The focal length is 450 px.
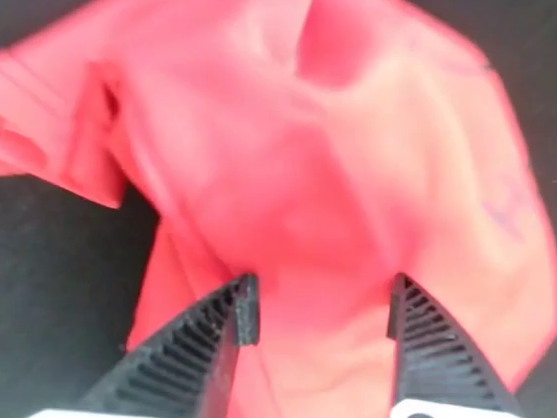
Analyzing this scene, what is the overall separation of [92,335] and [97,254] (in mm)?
32

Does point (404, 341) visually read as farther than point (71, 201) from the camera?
No

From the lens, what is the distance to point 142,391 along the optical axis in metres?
0.087

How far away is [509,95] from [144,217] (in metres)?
0.165

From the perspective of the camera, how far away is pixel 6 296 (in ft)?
0.593

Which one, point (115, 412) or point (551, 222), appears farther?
point (551, 222)

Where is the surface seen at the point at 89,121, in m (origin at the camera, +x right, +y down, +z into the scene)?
(-0.066, -0.030, 0.160)

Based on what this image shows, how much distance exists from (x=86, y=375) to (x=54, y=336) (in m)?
0.020

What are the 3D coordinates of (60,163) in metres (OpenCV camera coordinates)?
(-0.076, -0.016, 0.159)

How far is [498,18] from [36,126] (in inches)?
7.60

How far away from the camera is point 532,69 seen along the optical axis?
196 millimetres

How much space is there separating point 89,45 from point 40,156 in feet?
0.138

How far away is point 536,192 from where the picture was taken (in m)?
0.190

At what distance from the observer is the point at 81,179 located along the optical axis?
0.161 metres

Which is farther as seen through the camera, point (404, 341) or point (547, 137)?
point (547, 137)

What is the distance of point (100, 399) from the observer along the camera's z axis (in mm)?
84

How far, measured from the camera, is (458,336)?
0.330ft

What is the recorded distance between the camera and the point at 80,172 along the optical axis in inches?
6.32

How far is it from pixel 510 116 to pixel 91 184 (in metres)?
0.173

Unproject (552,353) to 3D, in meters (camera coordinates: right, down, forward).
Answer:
(0.115, 0.061, 0.185)

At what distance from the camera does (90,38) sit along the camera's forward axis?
16.0 cm
